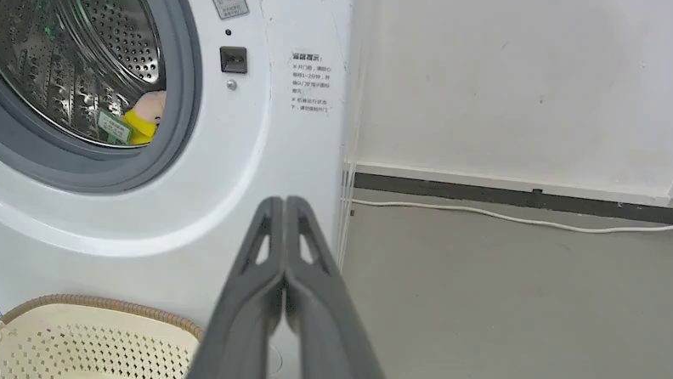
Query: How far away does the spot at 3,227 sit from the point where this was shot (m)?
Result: 0.471 metres.
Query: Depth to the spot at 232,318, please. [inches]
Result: It's about 2.8 inches away.
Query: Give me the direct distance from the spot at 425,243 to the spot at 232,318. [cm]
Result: 83.4 centimetres or so.
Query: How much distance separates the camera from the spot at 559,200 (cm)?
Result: 94.8 centimetres.
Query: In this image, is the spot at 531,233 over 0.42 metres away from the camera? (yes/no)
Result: yes
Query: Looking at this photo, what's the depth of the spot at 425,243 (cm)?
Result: 87.7 centimetres, roughly.
